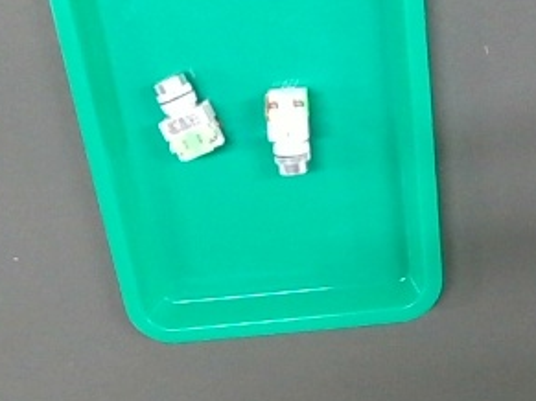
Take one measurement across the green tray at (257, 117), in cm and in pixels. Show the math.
Physical span ≈ 26.4 cm
Edge pixels: (83, 140), (430, 96)
Span in the image = √((430 - 83)² + (140 - 96)²) = 350 px
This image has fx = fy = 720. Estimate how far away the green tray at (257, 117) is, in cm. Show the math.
Distance = focal length × physical span / span in the image = 720 × 26.4 / 350 = 54.3 cm
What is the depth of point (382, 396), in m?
0.655
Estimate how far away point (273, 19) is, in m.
0.534
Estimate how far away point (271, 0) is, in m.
0.529
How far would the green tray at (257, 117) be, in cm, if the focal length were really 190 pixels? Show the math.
Distance = focal length × physical span / span in the image = 190 × 26.4 / 350 = 14.3 cm
